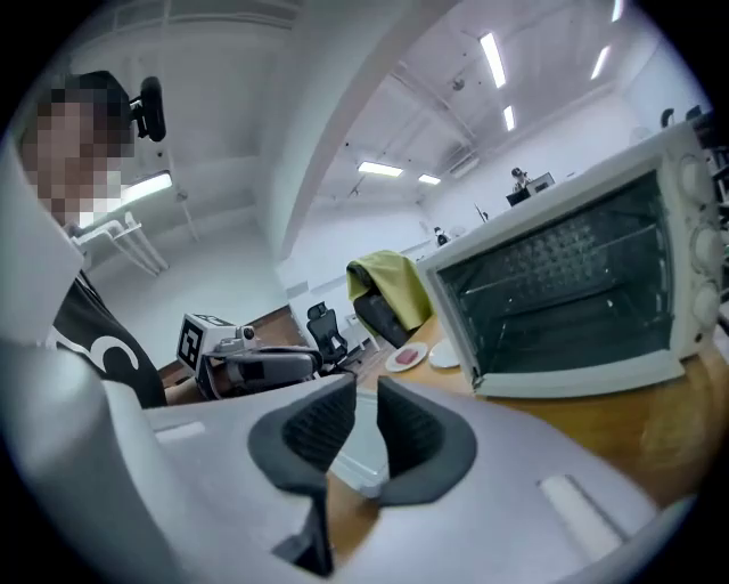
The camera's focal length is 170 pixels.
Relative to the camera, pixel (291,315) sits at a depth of 283 centimeters.
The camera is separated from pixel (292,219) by 182 centimeters.
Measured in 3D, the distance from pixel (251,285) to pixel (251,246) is 71 centimeters.
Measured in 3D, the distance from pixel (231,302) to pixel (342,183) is 310 centimeters.
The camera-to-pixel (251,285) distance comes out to 254 centimeters.
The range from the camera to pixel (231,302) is 232 centimeters.
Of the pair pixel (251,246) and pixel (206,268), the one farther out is pixel (251,246).
